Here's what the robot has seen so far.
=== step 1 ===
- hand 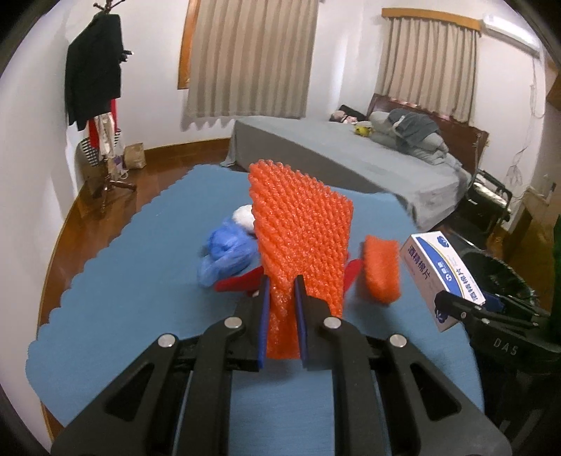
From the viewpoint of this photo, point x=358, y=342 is 6.4 cm away.
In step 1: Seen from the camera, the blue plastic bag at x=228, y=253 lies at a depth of 26.4 cm.
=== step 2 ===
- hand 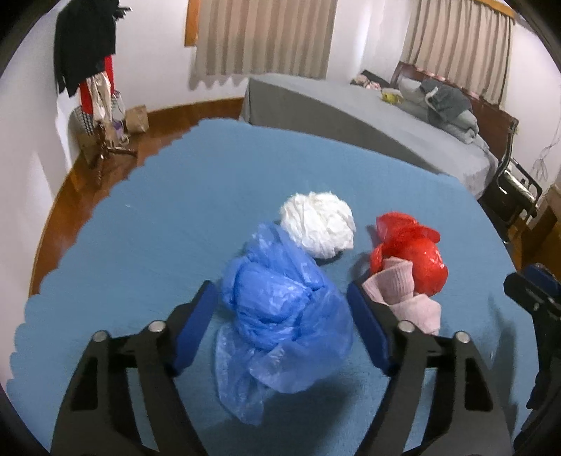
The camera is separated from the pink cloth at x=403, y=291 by 11.6 cm.
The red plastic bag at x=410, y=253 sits 13.0 cm from the camera.
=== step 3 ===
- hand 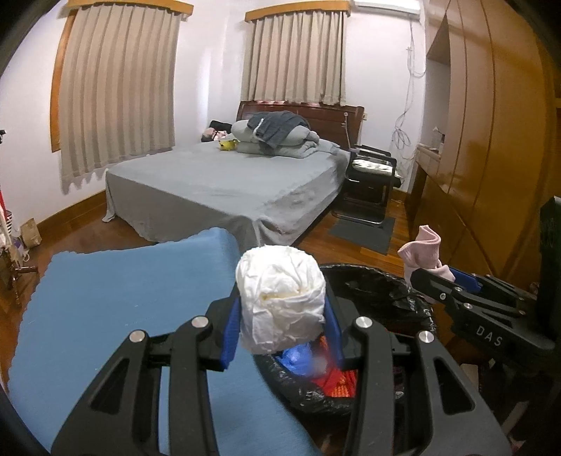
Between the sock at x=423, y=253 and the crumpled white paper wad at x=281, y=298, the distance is 13.4 cm.
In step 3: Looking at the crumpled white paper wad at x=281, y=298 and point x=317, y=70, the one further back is point x=317, y=70.
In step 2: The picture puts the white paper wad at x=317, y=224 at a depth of 13.9 cm.
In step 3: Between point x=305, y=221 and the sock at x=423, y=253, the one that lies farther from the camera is point x=305, y=221.
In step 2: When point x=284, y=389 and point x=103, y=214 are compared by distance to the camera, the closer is point x=284, y=389.
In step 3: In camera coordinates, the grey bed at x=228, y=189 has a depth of 99.3 cm.
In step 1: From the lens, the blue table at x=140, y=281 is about 24.0 cm away.
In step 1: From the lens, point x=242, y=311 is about 8.5 cm away.
